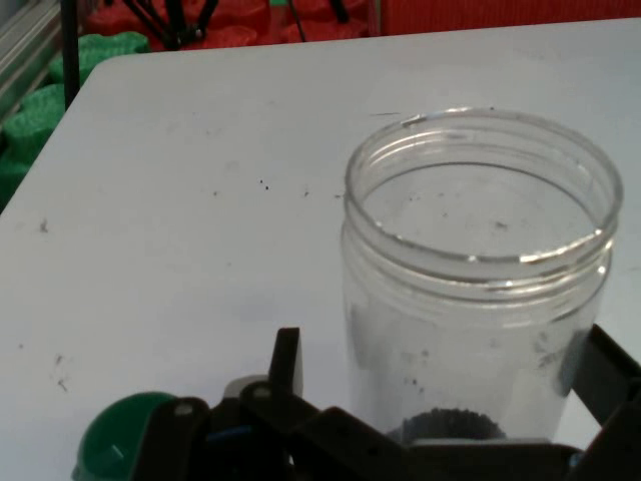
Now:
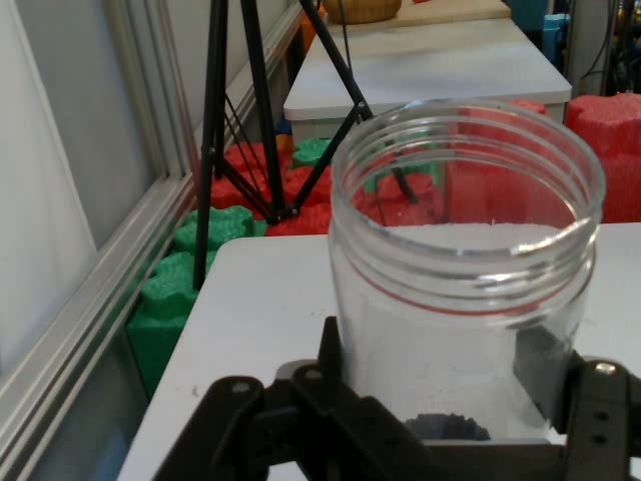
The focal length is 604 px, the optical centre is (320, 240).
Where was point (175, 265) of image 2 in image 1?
[47, 98]
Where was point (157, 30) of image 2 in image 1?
out of view
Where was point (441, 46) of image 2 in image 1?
out of view
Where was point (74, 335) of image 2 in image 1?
out of view
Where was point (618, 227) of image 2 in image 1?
[583, 24]
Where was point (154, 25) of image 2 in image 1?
out of view
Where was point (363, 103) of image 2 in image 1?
out of view
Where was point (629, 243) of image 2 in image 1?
[596, 38]
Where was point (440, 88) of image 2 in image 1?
out of view
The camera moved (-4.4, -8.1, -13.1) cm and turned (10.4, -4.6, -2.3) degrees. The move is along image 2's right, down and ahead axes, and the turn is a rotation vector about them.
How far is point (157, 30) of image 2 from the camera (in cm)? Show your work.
Match in image 1: out of view, so can't triangulate
Estimated depth ≈ 100.9 cm
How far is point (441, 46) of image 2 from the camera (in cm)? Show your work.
Match in image 1: out of view, so can't triangulate
Estimated depth ≈ 170.1 cm
